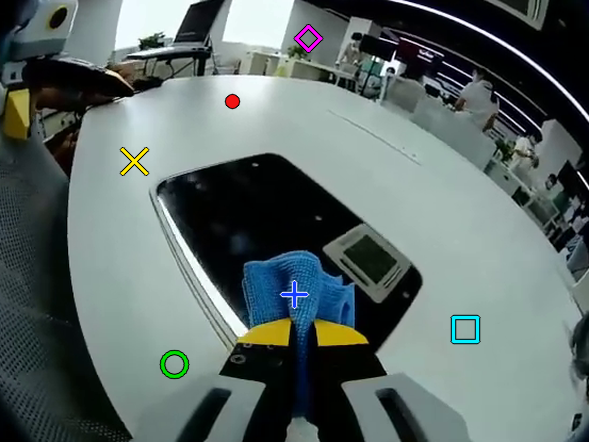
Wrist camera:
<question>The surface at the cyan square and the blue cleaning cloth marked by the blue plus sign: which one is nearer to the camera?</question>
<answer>blue cleaning cloth marked by the blue plus sign</answer>
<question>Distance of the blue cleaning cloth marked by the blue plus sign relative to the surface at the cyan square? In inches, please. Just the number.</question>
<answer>6.9</answer>
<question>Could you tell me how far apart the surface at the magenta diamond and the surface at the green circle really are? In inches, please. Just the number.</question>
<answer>220.6</answer>
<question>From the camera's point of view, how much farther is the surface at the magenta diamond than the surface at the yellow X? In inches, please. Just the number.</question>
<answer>142.0</answer>
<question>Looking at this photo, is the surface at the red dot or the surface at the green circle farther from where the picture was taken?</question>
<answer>surface at the red dot</answer>
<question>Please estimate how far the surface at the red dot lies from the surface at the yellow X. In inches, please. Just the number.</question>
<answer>12.0</answer>
